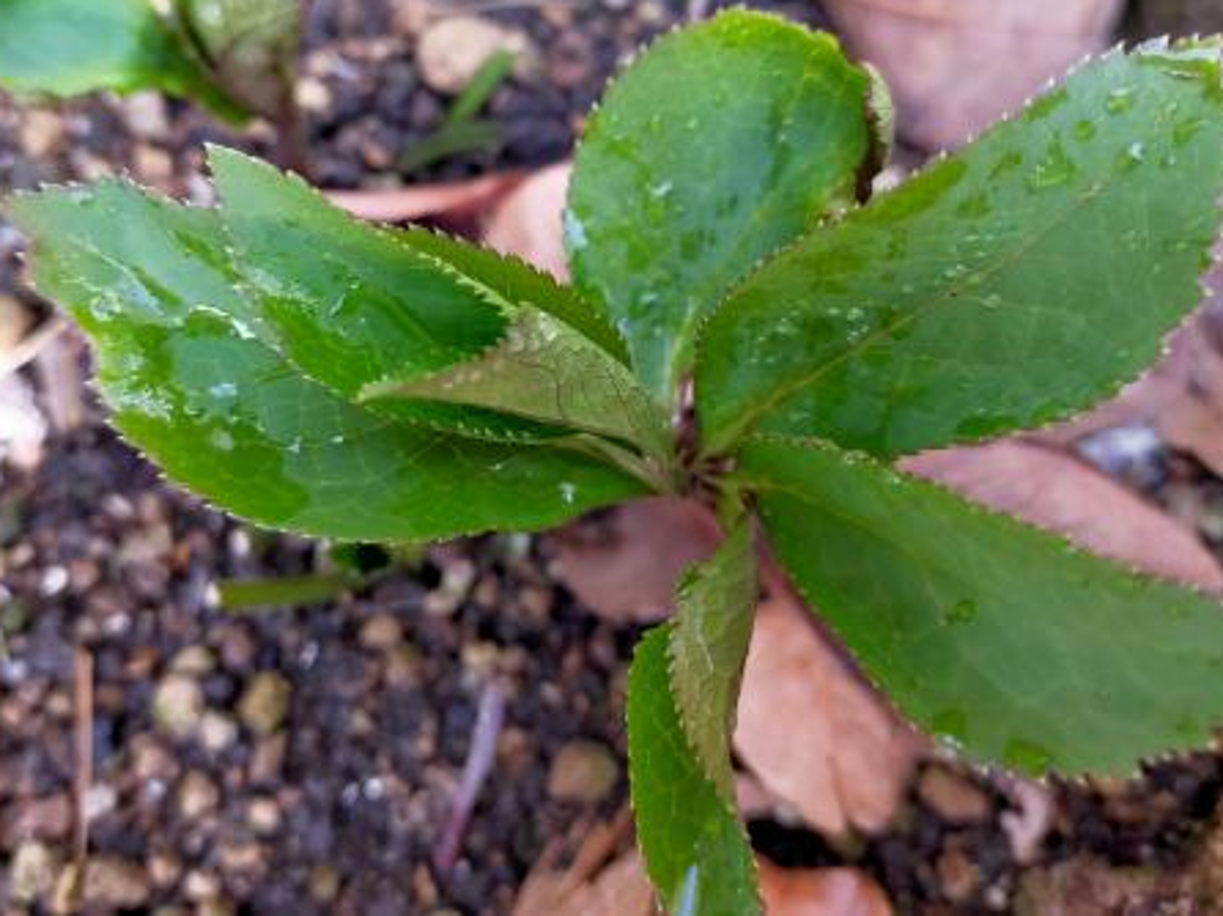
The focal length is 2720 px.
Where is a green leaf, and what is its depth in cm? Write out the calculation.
Position in the image: (264, 401)
Edges: (12, 215), (538, 527)
Size in the image = √((538 − 12)² + (527 − 215)²) = 612 px
Real size ≈ 6.6 cm
Depth = focal length × real size ÷ size in the image = 2720 × 6.6 ÷ 612 = 29.3 cm
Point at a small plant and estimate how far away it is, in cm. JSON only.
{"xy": [728, 385], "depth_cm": 31.0}
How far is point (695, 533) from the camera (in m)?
0.346
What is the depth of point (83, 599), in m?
0.344
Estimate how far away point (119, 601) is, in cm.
34.5
